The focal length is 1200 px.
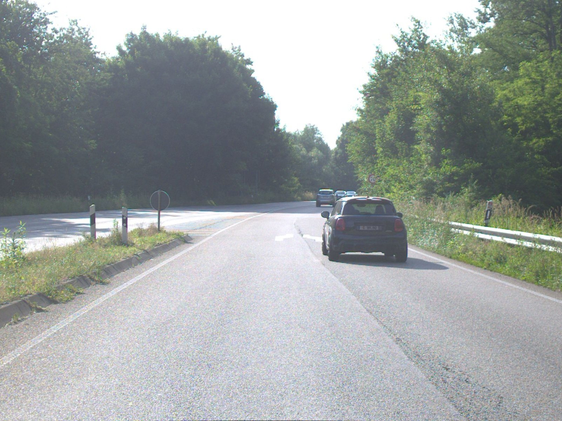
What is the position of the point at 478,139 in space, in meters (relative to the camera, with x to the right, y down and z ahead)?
(8.52, -3.05, 52.16)

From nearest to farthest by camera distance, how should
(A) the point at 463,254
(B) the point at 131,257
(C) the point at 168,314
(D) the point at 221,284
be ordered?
(C) the point at 168,314, (D) the point at 221,284, (B) the point at 131,257, (A) the point at 463,254

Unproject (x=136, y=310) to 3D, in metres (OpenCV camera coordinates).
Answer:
(-1.86, 1.28, 15.45)

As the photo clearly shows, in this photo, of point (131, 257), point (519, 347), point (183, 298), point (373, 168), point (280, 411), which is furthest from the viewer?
point (373, 168)

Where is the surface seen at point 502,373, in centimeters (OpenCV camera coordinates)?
(194, 142, 1057)

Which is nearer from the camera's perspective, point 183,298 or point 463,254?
point 183,298

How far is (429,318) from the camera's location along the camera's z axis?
15168mm

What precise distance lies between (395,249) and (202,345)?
13.5 m

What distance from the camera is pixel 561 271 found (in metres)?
20.1

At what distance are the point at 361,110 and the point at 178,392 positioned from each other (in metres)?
68.1

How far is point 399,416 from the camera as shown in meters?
8.35

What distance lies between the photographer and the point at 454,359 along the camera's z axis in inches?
453

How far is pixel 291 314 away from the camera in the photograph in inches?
606

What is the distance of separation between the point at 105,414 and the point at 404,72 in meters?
68.6

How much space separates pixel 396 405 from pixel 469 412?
0.54m

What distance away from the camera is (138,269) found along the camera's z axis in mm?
22817

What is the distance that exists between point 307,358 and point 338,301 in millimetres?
5871

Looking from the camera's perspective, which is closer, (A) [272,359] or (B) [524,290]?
(A) [272,359]

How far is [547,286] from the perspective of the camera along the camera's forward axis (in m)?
20.5

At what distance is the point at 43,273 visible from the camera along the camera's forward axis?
1775 centimetres

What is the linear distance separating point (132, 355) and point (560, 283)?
34.5 feet

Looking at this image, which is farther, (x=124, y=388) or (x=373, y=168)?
(x=373, y=168)

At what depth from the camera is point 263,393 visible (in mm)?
9287
